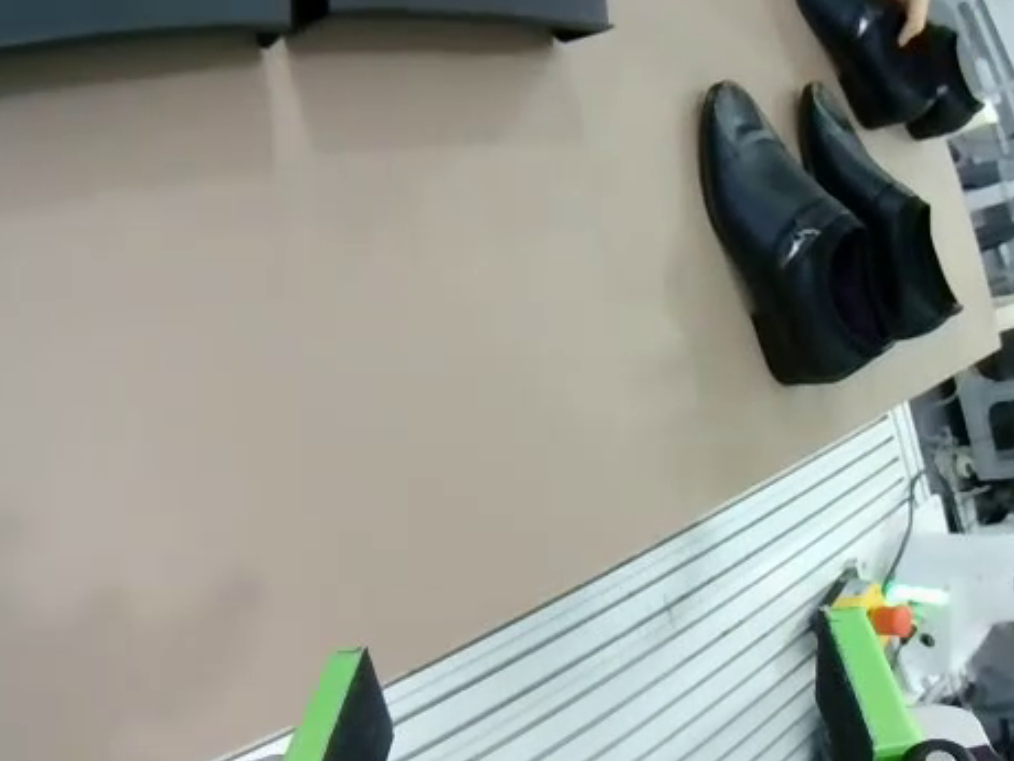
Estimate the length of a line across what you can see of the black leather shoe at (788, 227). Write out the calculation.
Actual size ≈ 10.3 cm
Endpoints: (725, 252), (840, 207)
Apparent size = √((840 - 725)² + (252 - 207)²) = 123 px
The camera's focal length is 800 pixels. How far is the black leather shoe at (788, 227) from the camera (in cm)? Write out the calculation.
Depth = focal length · actual size / apparent size = 800 · 10.3 / 123 = 67.0 cm
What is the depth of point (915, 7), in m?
0.783
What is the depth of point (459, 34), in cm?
51.7
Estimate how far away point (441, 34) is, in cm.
50.8
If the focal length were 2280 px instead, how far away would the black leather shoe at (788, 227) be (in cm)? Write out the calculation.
Depth = focal length · actual size / apparent size = 2280 · 10.3 / 123 = 190.9 cm
